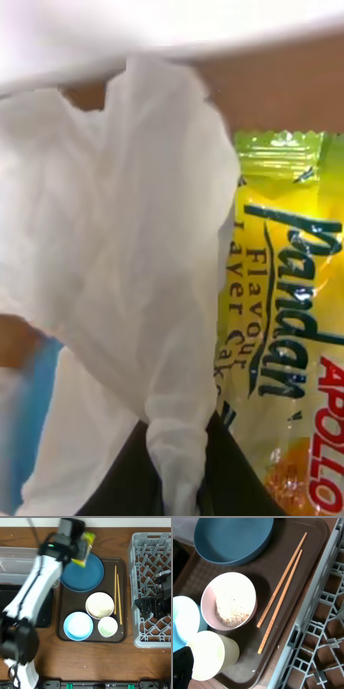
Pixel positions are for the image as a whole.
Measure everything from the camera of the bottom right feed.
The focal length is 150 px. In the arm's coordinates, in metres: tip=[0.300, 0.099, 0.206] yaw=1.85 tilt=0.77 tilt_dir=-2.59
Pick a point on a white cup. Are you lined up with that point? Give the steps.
White cup: at (213, 656)
Spot straight below the gripper: (288, 655)
Offset right in the picture ≈ -0.121 m
Offset up in the picture ≈ -0.003 m
Picture right, in the arm's axes = (cos(yaw), sin(yaw)) = (cos(1.85), sin(1.85)) = (-0.276, 0.961)
Picture up, in the arm's axes = (-sin(yaw), cos(yaw)) = (-0.961, -0.276)
Move = offset right × picture right + offset up × picture up = -0.121 × (-0.276, 0.961) + (-0.003) × (-0.961, -0.276) = (0.036, -0.115) m
Target = tip + move = (0.300, 0.099) + (0.036, -0.115) = (0.336, -0.016) m
Distance to move = √(0.036² + (-0.115)²) = 0.121 m
Lined up (within 0.02 m)? 0.121 ≥ 0.02, so no
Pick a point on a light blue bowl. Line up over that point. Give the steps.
Light blue bowl: at (173, 622)
Spot straight below the gripper: (288, 655)
Offset right in the picture ≈ -0.285 m
Offset up in the picture ≈ 0.067 m
Picture right, in the arm's axes = (cos(yaw), sin(yaw)) = (cos(1.85), sin(1.85)) = (-0.276, 0.961)
Picture up, in the arm's axes = (-sin(yaw), cos(yaw)) = (-0.961, -0.276)
Move = offset right × picture right + offset up × picture up = -0.285 × (-0.276, 0.961) + 0.067 × (-0.961, -0.276) = (0.014, -0.292) m
Target = tip + move = (0.300, 0.099) + (0.014, -0.292) = (0.314, -0.193) m
Distance to move = √(0.014² + (-0.292)²) = 0.292 m
Lined up to begin with (within 0.02 m)? 0.292 ≥ 0.02, so no
